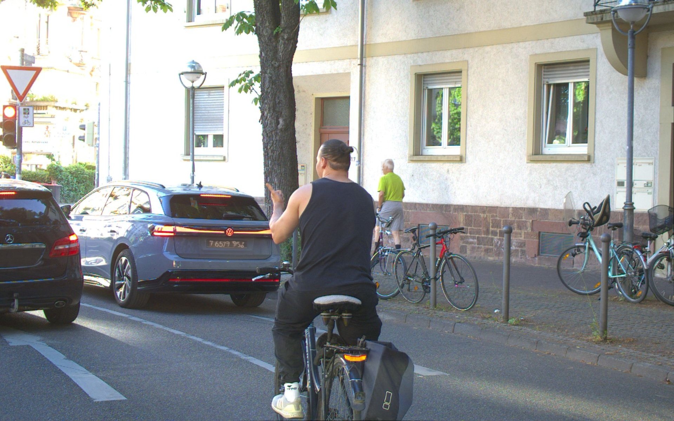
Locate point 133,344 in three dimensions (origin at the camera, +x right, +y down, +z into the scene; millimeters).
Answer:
(-1905, 1298, 11386)

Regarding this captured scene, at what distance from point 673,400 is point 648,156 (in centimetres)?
991

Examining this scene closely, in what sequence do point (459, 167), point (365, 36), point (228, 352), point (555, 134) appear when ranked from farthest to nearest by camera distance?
point (365, 36) → point (459, 167) → point (555, 134) → point (228, 352)

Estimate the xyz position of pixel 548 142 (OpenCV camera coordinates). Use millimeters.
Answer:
(3598, -1072, 20271)

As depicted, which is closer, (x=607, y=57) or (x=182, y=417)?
(x=182, y=417)

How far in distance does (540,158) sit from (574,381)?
35.4ft

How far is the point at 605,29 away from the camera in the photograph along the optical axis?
19.1 m

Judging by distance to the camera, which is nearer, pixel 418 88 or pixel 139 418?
pixel 139 418

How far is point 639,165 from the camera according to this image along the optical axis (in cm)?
1847

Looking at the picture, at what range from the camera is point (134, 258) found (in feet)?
47.0

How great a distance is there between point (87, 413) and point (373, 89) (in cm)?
1619

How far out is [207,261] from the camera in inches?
543

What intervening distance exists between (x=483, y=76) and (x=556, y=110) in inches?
67.3

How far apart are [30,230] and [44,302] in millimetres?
717

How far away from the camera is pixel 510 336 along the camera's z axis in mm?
12164

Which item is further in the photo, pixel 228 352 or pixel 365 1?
pixel 365 1

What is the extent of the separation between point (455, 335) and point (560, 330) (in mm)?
1127

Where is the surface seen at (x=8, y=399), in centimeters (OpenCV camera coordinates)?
(-231, 136, 853)

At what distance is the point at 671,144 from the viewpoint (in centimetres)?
1795

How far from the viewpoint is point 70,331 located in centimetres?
1209

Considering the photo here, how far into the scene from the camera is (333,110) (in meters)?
25.6

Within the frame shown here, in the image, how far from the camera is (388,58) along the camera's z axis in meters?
23.4

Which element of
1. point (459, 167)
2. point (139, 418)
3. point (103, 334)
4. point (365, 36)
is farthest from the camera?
point (365, 36)
